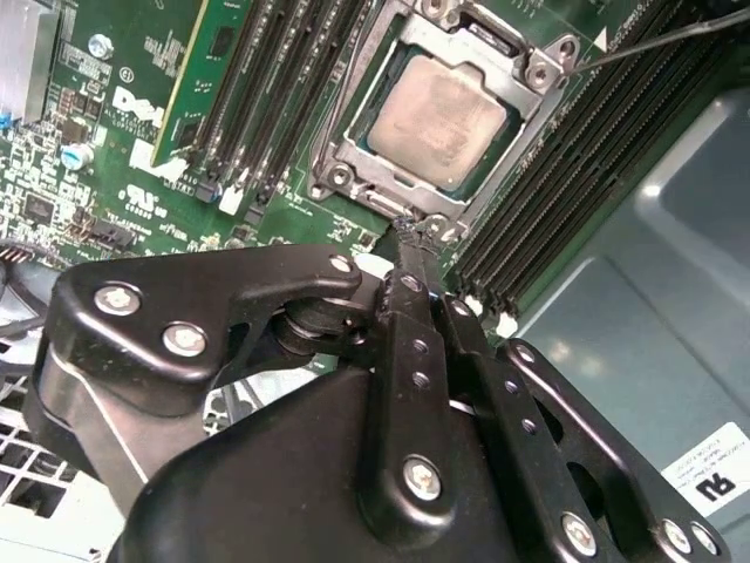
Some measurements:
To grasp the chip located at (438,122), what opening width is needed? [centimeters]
That'd be about 4.3 centimeters.
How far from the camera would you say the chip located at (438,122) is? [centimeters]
The depth is 17.5 centimeters.
